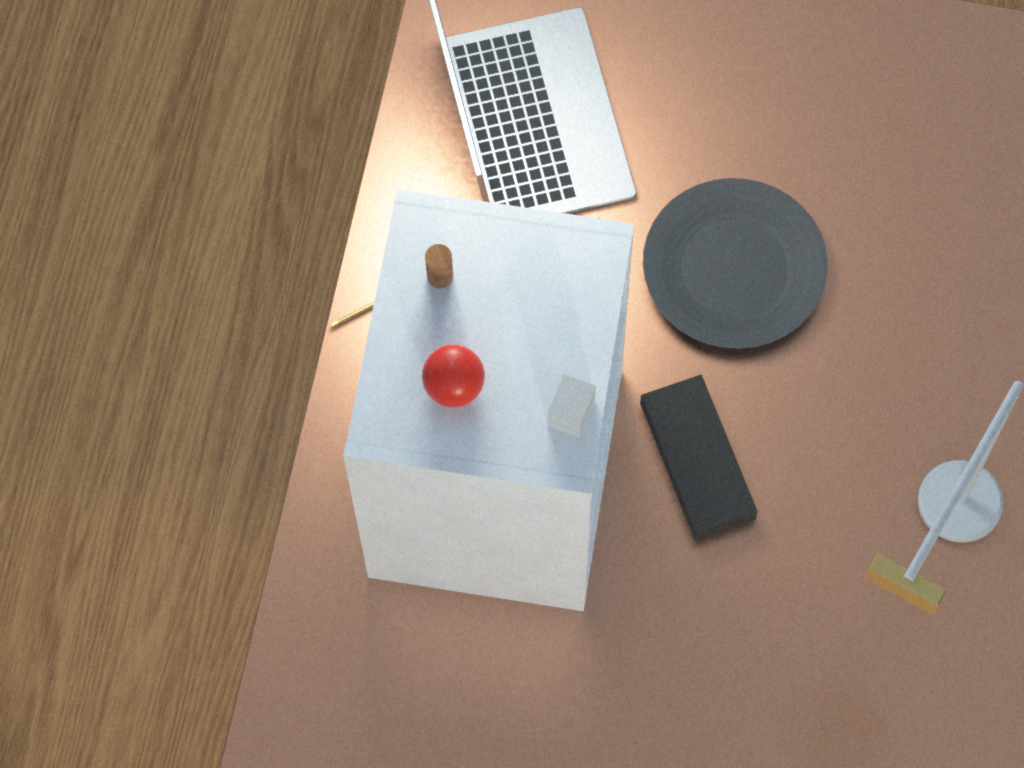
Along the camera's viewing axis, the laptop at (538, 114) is 377 cm out.
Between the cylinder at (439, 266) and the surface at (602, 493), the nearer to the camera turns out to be the cylinder at (439, 266).
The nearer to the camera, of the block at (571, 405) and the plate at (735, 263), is the block.
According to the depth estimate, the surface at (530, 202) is 372 cm from the camera.
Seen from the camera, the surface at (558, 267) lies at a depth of 317 cm.
